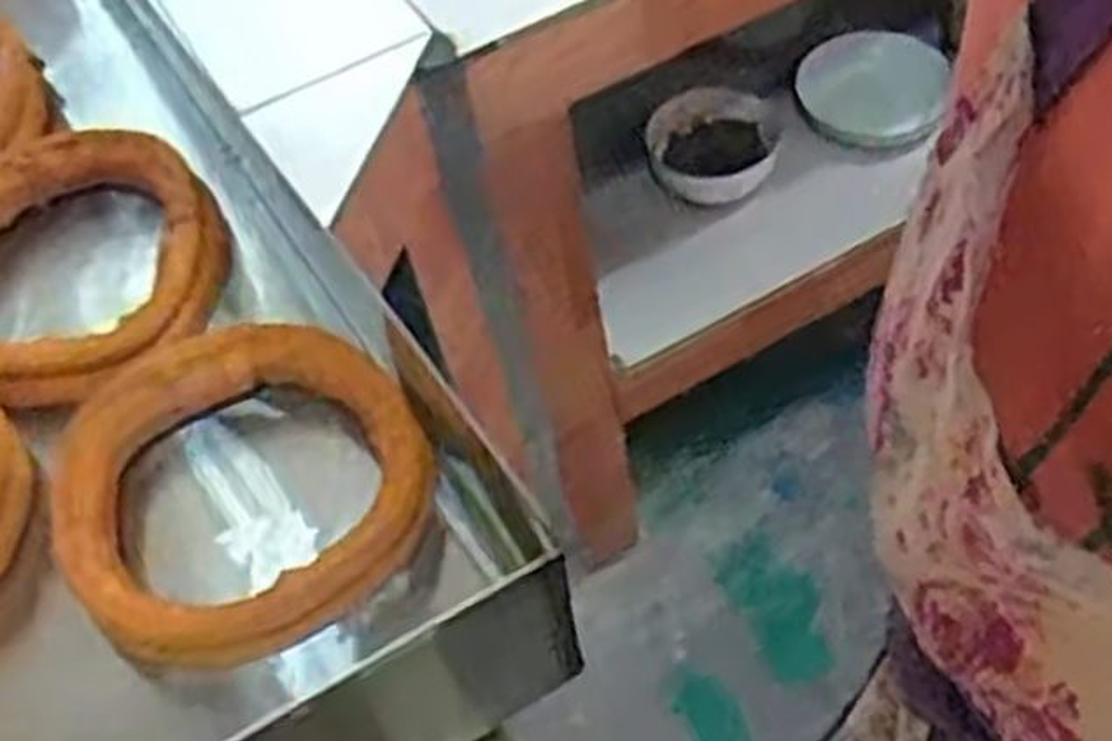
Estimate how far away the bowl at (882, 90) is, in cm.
152.3
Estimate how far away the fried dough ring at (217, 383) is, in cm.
62.3
